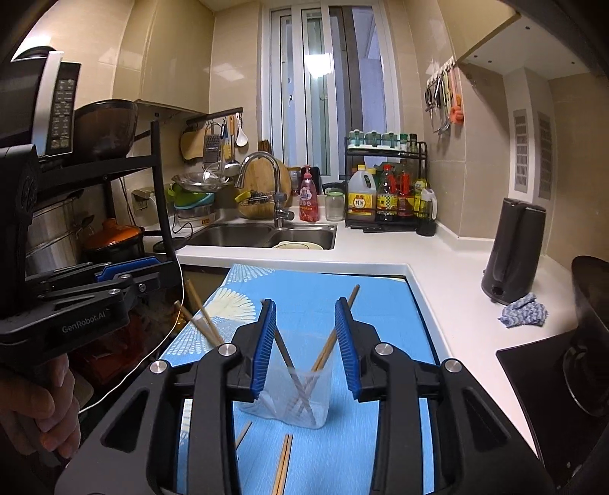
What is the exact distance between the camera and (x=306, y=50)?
1.010 m

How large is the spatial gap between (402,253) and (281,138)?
958 mm

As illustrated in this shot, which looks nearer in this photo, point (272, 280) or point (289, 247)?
point (272, 280)

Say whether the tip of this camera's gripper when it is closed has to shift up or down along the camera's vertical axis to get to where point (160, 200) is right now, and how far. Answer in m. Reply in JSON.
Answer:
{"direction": "up", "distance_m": 0.209}

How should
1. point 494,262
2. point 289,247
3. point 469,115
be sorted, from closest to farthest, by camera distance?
point 494,262
point 469,115
point 289,247

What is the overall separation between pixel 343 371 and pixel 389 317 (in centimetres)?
19.1

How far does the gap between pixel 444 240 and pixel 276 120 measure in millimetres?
1096

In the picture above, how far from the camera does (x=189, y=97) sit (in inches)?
36.52

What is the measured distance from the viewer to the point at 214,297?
60.3cm

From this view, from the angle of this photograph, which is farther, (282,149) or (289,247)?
(282,149)

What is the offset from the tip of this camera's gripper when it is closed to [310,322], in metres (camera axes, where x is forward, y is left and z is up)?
(0.374, -0.013, -0.125)

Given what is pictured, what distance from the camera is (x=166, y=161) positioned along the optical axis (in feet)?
3.633

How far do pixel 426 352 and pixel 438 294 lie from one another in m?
0.158

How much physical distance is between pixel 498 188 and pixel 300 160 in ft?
3.345

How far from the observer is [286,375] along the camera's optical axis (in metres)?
0.231

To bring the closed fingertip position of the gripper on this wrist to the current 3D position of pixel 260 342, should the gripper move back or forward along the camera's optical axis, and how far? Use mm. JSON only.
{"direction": "back", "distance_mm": 45}

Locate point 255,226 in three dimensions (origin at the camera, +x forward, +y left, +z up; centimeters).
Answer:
(118.8, 25.0, 12.2)

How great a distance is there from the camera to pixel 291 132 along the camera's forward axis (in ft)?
4.020

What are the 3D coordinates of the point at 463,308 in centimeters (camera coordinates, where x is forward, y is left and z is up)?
(42.0, -35.3, -13.1)

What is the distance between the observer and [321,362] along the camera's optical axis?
0.751ft

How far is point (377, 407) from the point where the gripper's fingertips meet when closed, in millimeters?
288

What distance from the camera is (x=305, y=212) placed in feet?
3.819

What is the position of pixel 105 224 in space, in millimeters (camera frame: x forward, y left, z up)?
(577, 674, 87)

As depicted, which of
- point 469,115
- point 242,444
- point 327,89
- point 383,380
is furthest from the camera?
point 327,89

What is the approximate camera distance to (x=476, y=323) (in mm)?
368

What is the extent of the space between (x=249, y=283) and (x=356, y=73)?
122.6 cm
